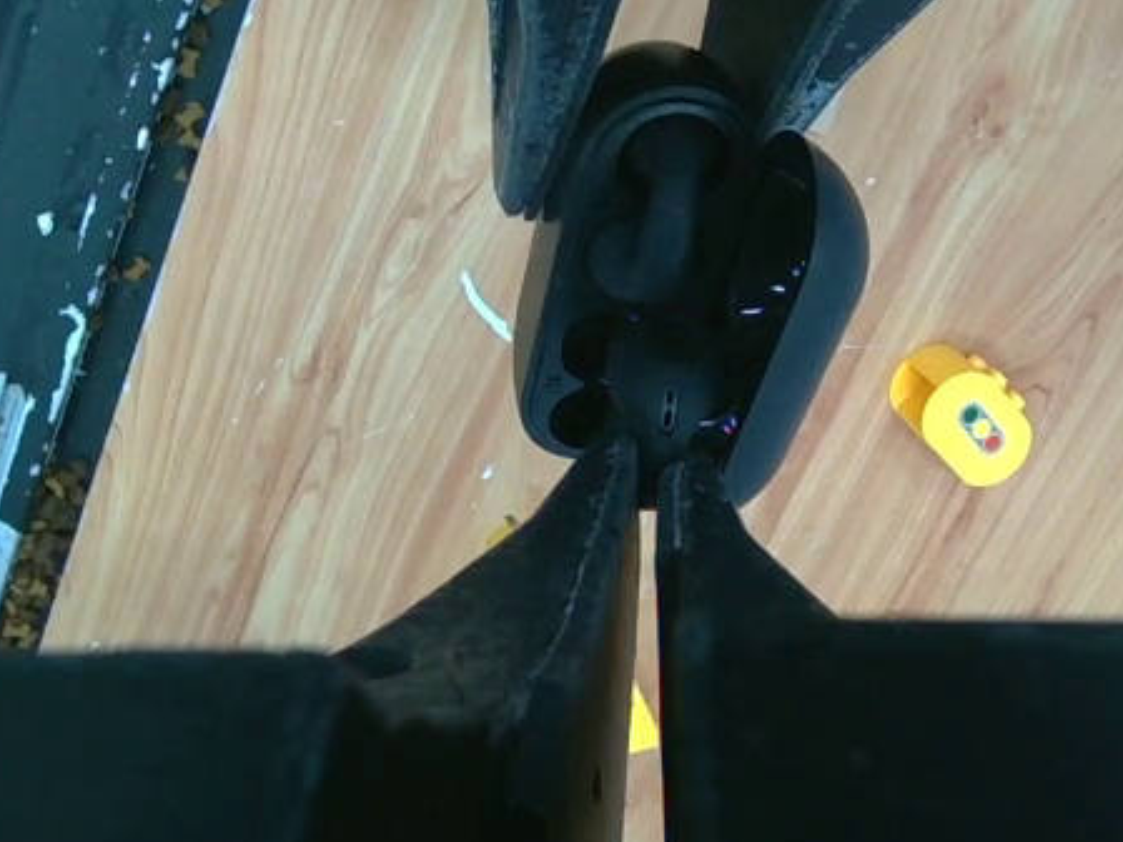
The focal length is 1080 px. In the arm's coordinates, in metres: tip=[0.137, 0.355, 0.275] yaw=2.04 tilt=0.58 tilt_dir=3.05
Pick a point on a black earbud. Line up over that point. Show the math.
Black earbud: pixel (665, 407)
Where the gripper would land: (439, 117)
Gap right in the image ≈ 0.001 m
Gap up in the image ≈ 0.009 m (measured parallel to the ground, though from here the point appears below the landing spot)
Image right, in the arm's axes = (cos(yaw), sin(yaw)) = (cos(2.04), sin(2.04)) = (-0.452, 0.892)
Image up, in the arm's axes = (-sin(yaw), cos(yaw)) = (-0.892, -0.452)
Move = gap right × image right + gap up × image up = 0.001 × (-0.452, 0.892) + 0.009 × (-0.892, -0.452) = (-0.008, -0.003) m
Target = tip + move = (0.137, 0.355) + (-0.008, -0.003) = (0.129, 0.352) m
Length of the move = √((-0.008)² + (-0.003)²) = 0.009 m
Lined up before moving (within 0.02 m)? 0.009 < 0.02, so yes
